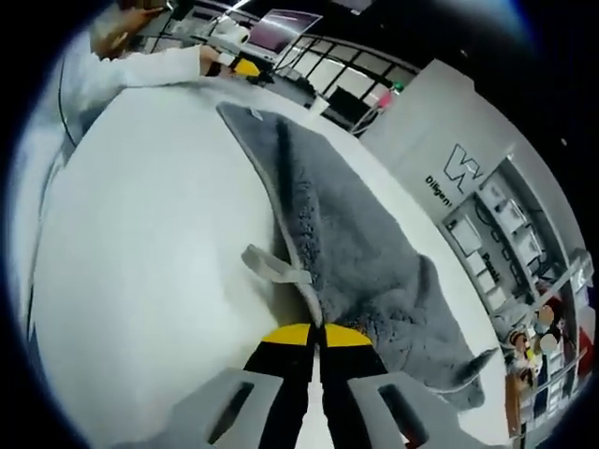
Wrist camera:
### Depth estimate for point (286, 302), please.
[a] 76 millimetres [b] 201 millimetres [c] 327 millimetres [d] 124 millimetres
d

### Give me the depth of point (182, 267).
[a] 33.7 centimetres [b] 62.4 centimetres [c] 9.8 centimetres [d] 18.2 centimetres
c

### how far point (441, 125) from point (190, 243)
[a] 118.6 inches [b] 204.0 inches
a

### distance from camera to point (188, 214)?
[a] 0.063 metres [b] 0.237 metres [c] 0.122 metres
c

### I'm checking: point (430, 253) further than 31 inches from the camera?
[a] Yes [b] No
b

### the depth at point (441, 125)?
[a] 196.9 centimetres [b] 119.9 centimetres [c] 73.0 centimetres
a

